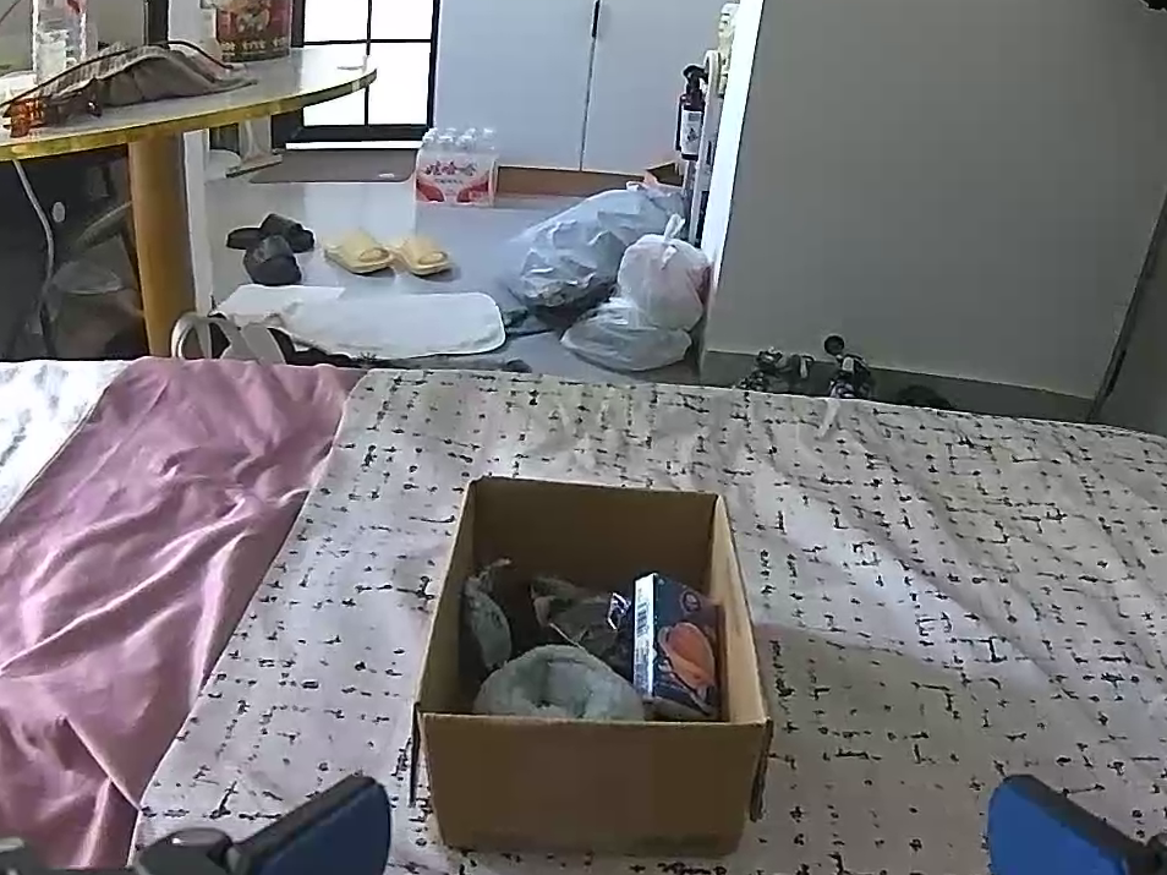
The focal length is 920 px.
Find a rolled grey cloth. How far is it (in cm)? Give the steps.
Position in the image: (558, 685)
Opposite edges: (487, 678), (635, 687)
Size in pixels = sqrt((635 - 487)^2 + (687 - 678)^2) = 148 px
Real size ≈ 7.2 cm
Distance = focal length * real size / size in pixels = 920 * 7.2 / 148 = 44.8 cm
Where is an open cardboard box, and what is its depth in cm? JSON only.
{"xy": [581, 785], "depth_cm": 40.2}
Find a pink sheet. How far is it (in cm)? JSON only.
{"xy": [55, 632], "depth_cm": 50.6}
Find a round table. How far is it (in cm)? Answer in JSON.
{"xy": [154, 118], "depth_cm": 68.0}
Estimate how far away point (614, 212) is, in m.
1.833
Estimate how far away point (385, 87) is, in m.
2.811
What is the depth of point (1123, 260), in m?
1.719
